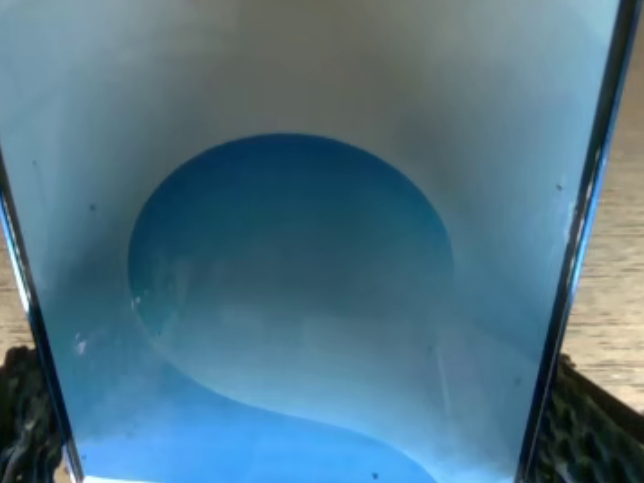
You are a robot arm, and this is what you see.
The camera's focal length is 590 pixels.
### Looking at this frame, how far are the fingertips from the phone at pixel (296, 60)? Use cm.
5.6 centimeters.

